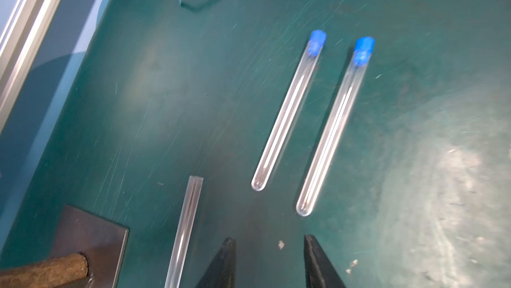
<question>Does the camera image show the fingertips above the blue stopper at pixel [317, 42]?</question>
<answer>no</answer>
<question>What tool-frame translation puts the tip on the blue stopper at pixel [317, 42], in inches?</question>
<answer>right by 2.0 inches / up by 3.0 inches / forward by 5.8 inches</answer>
